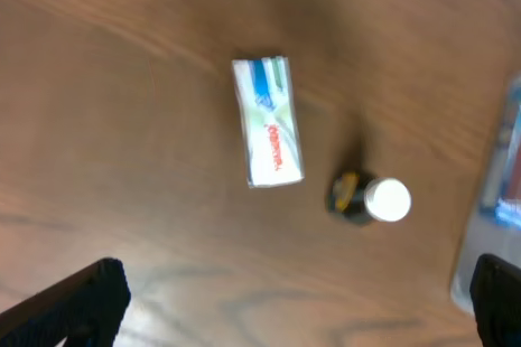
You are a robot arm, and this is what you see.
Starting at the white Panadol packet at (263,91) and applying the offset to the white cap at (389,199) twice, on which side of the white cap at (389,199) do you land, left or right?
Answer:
right
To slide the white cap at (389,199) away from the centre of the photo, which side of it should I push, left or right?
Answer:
left
